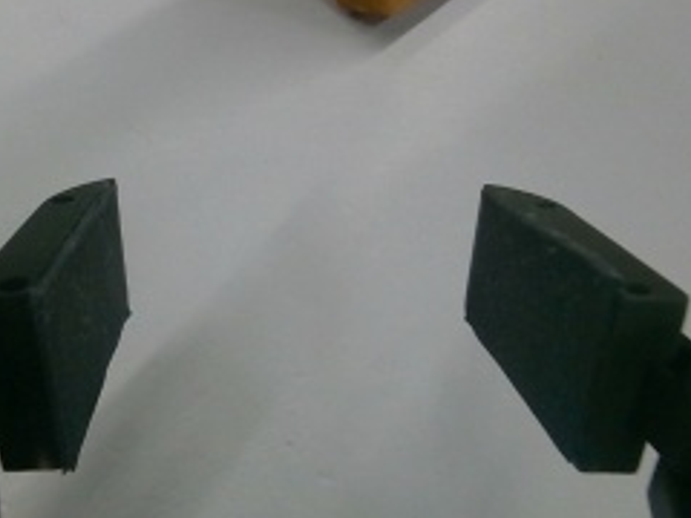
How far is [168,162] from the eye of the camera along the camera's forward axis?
159 millimetres

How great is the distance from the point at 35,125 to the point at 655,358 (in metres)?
0.146

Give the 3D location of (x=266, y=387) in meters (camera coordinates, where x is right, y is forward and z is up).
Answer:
(-0.018, 0.136, -0.028)

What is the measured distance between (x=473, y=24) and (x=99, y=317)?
175 mm

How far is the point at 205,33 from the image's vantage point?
187 millimetres

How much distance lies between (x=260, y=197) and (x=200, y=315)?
3.7 centimetres

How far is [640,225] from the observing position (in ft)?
0.618

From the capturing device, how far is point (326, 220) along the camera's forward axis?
0.163 metres

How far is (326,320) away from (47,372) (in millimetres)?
85

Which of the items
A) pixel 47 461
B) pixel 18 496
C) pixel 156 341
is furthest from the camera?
pixel 156 341

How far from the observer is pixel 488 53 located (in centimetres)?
21.1

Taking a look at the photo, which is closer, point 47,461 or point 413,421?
point 47,461

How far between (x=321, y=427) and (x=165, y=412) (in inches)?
1.31

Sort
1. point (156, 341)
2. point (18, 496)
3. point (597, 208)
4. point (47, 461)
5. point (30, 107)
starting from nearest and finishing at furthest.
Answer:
point (47, 461)
point (18, 496)
point (156, 341)
point (30, 107)
point (597, 208)

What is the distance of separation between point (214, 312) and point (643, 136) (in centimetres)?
14.7

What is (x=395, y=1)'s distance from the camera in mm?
196

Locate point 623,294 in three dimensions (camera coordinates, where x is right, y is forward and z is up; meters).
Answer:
(0.033, 0.081, -0.004)

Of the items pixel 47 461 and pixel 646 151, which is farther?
pixel 646 151

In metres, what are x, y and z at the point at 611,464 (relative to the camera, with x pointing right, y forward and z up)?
(0.035, 0.089, -0.027)

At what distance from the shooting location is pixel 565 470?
5.72 inches

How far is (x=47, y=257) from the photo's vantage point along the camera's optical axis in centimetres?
7.3

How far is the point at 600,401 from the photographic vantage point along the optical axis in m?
0.085

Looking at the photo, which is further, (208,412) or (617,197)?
(617,197)
